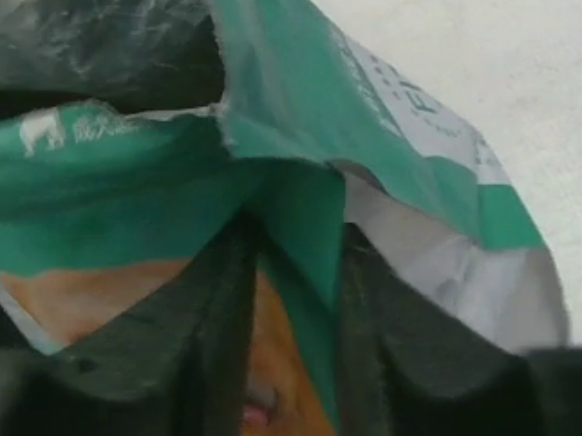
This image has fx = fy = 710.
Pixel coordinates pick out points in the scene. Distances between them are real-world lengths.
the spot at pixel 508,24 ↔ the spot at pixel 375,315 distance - 0.445 m.
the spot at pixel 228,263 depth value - 0.119 m.
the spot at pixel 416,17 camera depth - 0.521 m.
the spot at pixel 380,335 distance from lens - 0.088 m.
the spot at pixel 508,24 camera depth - 0.489 m.
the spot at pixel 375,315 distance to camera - 0.095 m.
